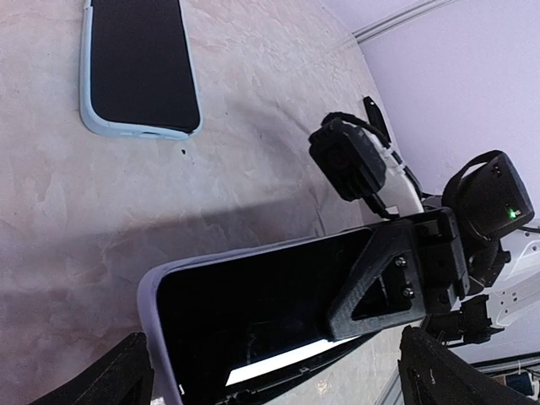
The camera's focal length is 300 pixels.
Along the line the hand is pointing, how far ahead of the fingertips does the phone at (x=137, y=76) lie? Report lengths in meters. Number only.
0.098
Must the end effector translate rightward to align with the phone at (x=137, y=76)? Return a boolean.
false
